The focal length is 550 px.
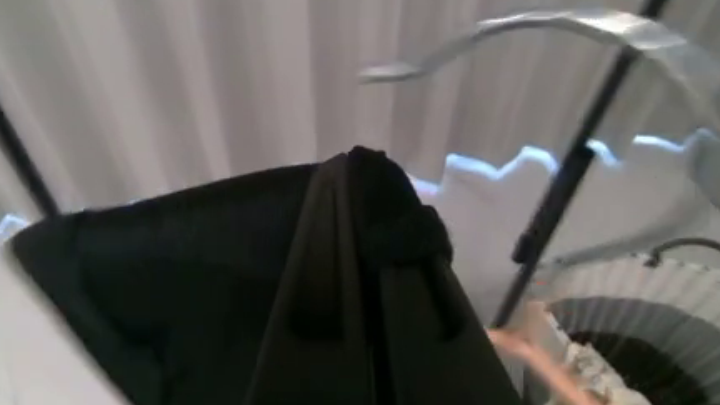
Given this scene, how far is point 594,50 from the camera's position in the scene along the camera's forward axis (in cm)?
141.4

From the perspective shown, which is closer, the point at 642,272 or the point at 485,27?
the point at 642,272

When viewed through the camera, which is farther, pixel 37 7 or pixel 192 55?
pixel 192 55

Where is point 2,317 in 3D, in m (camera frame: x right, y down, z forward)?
(-0.933, 0.302, 1.326)

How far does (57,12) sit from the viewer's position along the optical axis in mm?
966

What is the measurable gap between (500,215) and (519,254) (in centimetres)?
65.3

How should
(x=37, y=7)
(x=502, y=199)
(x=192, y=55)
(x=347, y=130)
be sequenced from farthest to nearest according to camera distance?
(x=502, y=199), (x=347, y=130), (x=192, y=55), (x=37, y=7)

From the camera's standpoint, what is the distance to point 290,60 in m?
1.203

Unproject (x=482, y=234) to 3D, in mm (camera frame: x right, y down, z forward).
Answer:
(347, 90, 1589)

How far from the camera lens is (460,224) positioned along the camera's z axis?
5.239ft

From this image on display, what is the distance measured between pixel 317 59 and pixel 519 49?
50.2 centimetres

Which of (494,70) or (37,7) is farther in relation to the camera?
(494,70)

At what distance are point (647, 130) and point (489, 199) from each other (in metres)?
0.544

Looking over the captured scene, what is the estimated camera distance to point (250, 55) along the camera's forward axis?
1177 millimetres

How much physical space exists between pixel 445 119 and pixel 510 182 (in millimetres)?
393

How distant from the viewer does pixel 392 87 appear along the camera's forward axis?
131.4 centimetres

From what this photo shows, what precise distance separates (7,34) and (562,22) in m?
1.179

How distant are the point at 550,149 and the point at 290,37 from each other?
36.61 inches

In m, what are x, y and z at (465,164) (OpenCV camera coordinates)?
(0.320, -0.118, 1.688)

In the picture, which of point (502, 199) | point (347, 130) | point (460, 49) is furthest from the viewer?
point (502, 199)

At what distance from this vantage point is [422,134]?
1.487 meters

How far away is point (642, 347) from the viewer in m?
1.231

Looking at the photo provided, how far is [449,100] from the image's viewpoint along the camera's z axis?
1.384 metres
